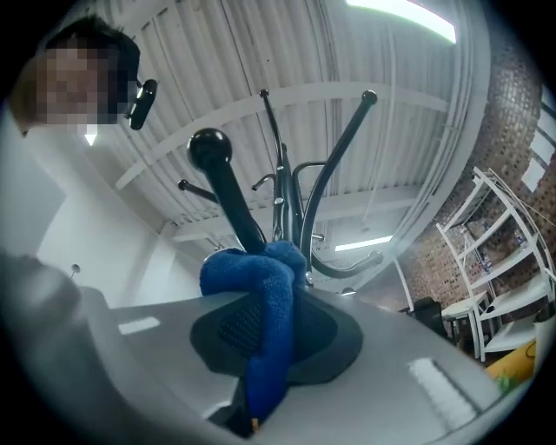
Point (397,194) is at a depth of 1.798 metres.
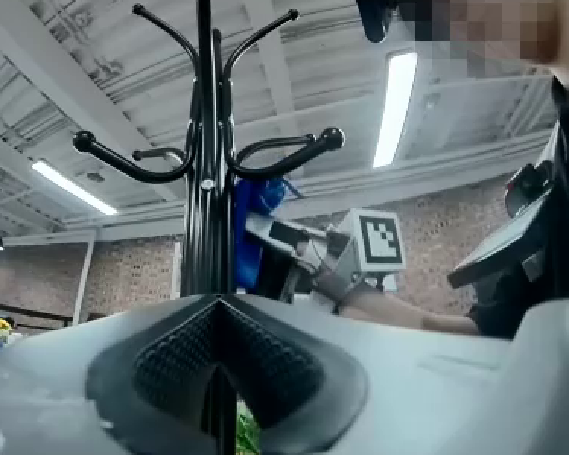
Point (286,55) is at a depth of 1.502 metres.
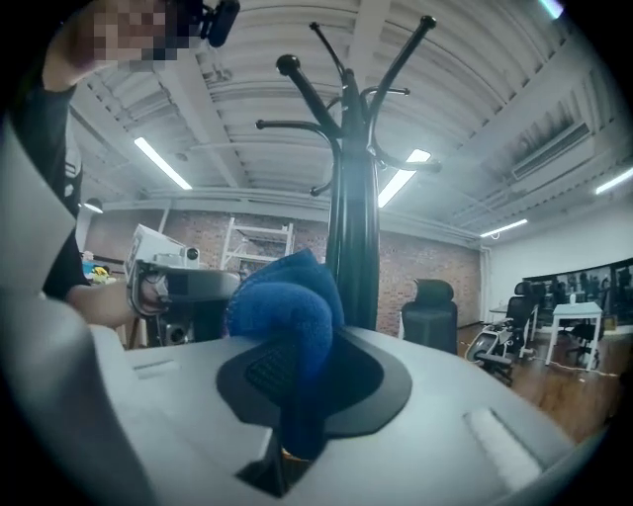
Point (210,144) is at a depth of 1.342 metres.
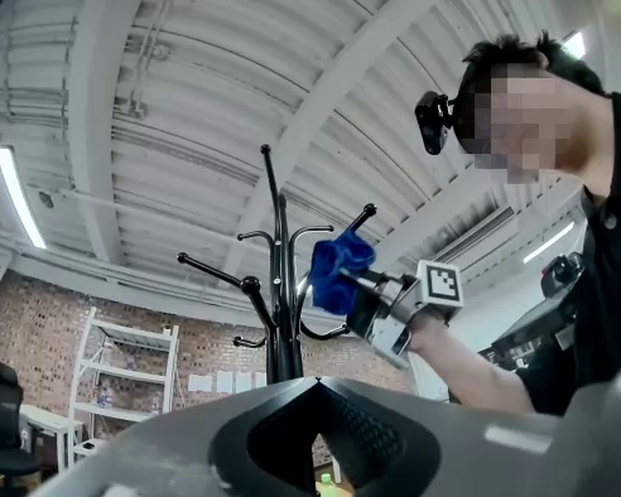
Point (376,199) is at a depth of 2.030 metres.
